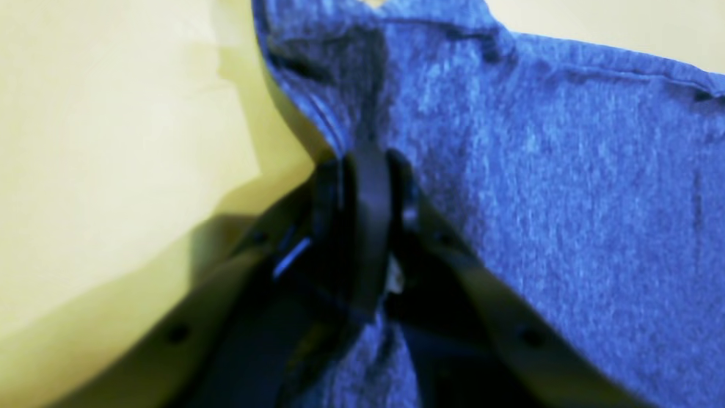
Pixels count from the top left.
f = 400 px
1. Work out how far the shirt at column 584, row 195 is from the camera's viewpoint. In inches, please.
7.4
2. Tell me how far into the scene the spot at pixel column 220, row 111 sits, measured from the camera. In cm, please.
12.1
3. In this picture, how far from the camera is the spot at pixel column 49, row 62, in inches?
4.0
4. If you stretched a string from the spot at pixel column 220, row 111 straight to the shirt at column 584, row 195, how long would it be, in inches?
6.5
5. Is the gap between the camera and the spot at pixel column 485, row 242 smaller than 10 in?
Yes.
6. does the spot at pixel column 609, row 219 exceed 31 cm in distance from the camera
No.
